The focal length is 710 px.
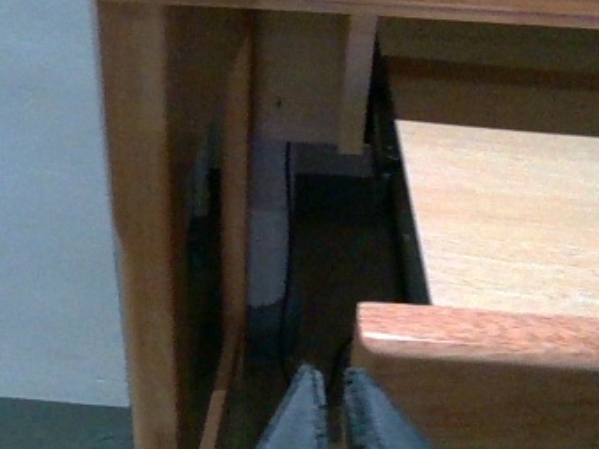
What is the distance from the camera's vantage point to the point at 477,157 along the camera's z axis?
33.5 cm

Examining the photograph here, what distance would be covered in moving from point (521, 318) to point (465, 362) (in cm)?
2.3

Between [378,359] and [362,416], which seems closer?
[362,416]

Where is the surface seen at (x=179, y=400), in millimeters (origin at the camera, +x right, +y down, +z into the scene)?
(-87, 128, 508)

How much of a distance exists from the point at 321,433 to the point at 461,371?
120 mm

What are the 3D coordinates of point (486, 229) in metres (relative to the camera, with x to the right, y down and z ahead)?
(0.072, 0.002, 0.278)

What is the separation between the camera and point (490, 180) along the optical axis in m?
0.316

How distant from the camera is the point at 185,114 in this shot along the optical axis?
43.9cm

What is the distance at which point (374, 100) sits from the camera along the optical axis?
39.2cm

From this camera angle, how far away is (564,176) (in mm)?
325

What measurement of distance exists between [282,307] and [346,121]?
704mm

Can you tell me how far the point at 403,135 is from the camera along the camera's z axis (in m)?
0.348

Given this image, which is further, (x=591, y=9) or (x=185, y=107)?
(x=185, y=107)

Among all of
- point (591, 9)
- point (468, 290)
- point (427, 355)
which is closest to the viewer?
point (427, 355)

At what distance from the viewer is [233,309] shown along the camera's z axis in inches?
40.09

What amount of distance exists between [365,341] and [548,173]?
170 millimetres

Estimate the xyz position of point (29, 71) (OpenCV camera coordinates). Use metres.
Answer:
(-0.256, -0.144, 0.660)

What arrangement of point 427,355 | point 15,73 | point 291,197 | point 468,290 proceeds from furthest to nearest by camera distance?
point 291,197
point 15,73
point 468,290
point 427,355

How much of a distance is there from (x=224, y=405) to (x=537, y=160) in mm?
723

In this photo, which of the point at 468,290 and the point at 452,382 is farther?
the point at 468,290

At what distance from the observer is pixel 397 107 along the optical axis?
14.89 inches

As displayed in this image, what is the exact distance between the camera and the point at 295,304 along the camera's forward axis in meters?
1.119

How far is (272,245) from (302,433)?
920mm
